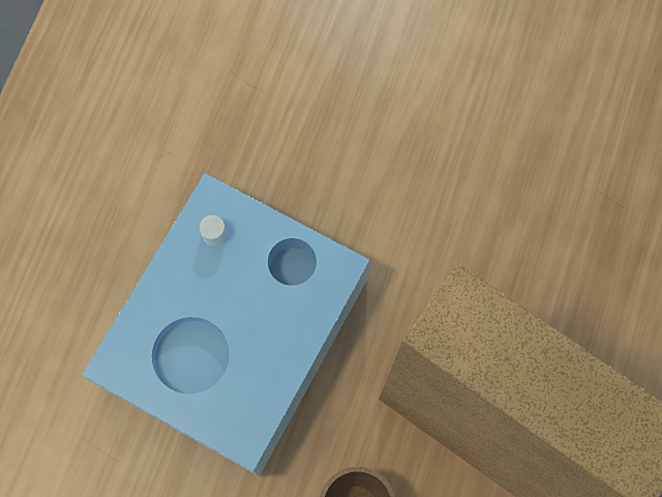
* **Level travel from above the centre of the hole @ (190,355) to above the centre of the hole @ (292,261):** 9 cm
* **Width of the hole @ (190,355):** 5 cm
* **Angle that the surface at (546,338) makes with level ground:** 0°
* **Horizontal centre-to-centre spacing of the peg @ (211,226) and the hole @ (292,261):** 6 cm
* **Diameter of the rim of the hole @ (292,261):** 3 cm
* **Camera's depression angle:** 75°
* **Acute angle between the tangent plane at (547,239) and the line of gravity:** 90°
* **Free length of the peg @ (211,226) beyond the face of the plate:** 2 cm
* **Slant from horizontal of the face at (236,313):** 0°
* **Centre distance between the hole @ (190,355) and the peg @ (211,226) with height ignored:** 8 cm
